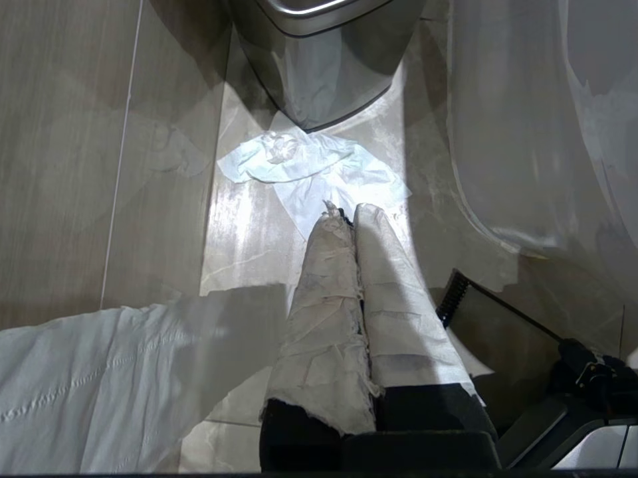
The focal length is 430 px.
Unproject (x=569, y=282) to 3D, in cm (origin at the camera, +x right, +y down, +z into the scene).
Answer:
(37.6, 6.5, 65.8)

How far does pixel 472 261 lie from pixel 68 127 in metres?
0.55

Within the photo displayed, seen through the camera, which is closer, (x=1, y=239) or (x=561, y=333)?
(x=1, y=239)

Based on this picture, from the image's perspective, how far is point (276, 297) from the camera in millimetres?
624

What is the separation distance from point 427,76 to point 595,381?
46.6cm

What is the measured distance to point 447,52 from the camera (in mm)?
669

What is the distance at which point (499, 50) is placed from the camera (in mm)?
519

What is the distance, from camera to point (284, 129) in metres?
0.63

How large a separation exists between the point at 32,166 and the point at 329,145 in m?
0.43

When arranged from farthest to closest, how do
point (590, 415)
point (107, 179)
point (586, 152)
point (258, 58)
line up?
point (258, 58) > point (590, 415) > point (107, 179) > point (586, 152)

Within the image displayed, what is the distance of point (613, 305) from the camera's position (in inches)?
25.79

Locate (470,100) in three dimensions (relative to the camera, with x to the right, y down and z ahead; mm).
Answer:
(208, -190, 604)

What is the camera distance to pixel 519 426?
17.58 inches

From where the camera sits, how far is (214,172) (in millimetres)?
637

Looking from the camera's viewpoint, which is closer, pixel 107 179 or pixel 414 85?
pixel 107 179

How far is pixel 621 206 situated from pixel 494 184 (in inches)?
12.74

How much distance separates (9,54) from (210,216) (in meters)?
0.41

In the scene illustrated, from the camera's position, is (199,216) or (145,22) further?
(199,216)

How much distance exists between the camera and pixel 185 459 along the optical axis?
23.48 inches

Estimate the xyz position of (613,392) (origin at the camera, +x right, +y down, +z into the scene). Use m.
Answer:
(0.291, 0.152, 0.433)

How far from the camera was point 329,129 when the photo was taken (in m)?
0.64

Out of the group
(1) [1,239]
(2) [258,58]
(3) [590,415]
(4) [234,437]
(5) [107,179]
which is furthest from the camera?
(4) [234,437]

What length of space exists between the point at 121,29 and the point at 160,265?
236 mm
